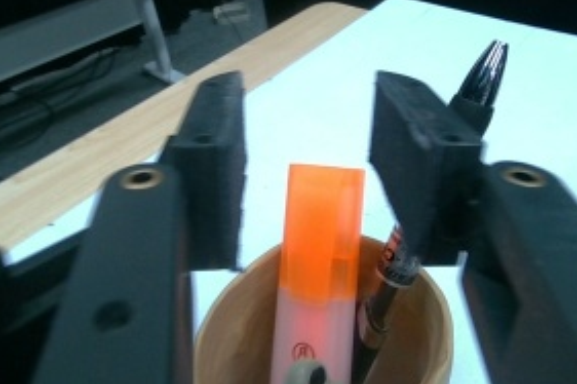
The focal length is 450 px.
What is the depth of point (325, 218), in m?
0.13
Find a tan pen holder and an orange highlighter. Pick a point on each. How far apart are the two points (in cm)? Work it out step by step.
Tan pen holder: at (235, 335), depth ≈ 14.0 cm
Orange highlighter: at (313, 327), depth ≈ 13.2 cm
Difference in the image plane ≈ 2.5 cm
Depth difference = 14.0 − 13.2 = 0.8 cm
Distance = √(difference in the image plane² + depth difference²) = √(2.5² + 0.8²) = 2.6 cm
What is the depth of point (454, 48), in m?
0.40
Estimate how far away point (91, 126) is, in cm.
157.2
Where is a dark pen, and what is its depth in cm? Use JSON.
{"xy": [399, 265], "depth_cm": 12.9}
